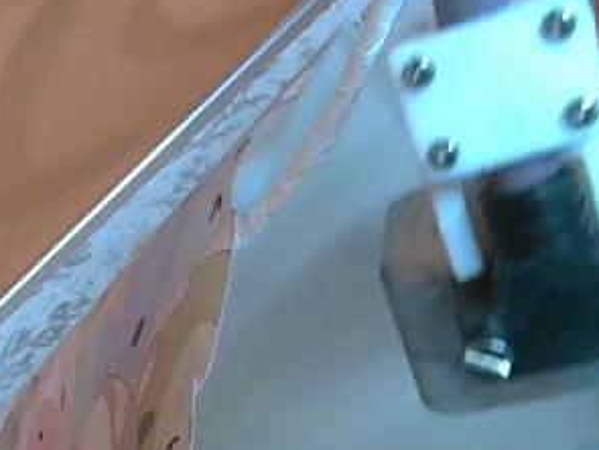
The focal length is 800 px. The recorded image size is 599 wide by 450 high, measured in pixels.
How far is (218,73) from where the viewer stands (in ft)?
2.089

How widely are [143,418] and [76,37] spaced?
0.487m

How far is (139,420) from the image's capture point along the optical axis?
0.330ft

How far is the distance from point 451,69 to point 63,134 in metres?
0.502

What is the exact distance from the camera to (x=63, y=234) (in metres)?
0.580

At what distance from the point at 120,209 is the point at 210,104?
0.381ft

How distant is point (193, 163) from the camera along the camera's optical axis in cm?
55.7

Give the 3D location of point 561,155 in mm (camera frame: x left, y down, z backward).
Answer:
(-28, -8, -92)

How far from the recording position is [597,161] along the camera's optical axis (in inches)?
3.62

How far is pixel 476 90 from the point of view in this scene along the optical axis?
0.303 ft

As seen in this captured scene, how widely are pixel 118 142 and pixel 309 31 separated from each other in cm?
16.9

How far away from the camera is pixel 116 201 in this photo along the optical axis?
0.559 meters

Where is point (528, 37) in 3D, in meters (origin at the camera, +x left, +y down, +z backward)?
(-0.024, -0.020, -0.090)

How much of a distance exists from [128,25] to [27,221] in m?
0.161

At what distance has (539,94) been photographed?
0.091m

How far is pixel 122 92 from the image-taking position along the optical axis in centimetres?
58.1

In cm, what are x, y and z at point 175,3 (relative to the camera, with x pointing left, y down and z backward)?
(9.3, -16.6, -58.9)
